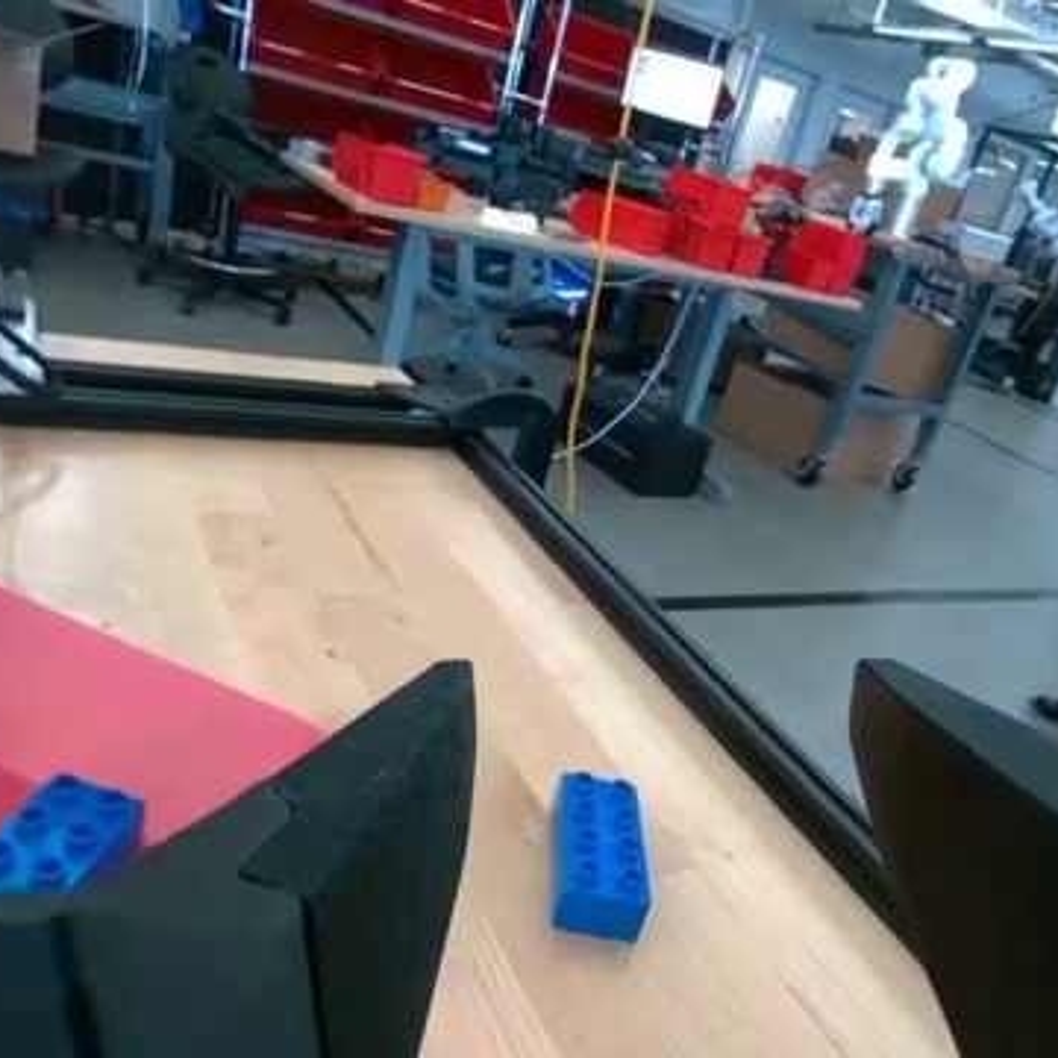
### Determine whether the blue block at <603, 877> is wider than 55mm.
no

